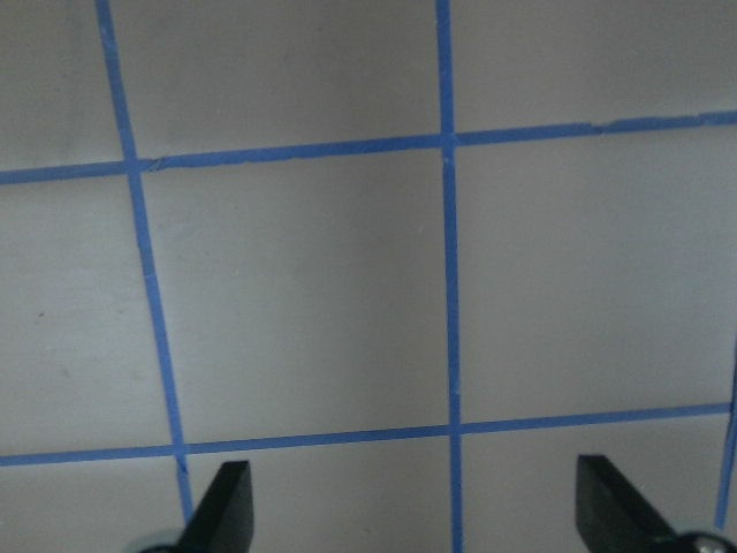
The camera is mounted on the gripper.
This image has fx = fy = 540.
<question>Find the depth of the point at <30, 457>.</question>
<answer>46.6 centimetres</answer>
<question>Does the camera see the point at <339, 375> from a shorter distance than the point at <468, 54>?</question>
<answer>No</answer>
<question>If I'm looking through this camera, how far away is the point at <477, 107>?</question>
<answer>39.6 centimetres</answer>
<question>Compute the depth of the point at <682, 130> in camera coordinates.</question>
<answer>40.2 centimetres</answer>
